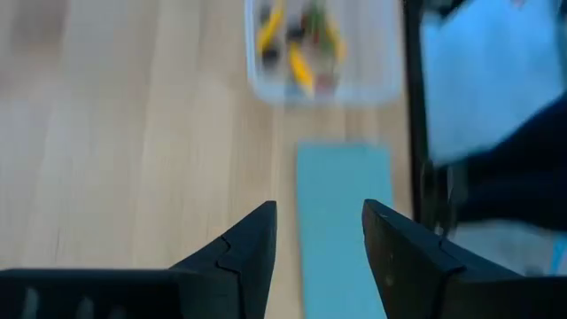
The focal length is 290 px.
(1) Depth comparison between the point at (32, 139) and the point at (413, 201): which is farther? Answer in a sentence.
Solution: The point at (413, 201), it's more distant.
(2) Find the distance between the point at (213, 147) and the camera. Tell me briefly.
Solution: About 351 mm.
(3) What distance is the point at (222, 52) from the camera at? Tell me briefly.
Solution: About 379 mm.
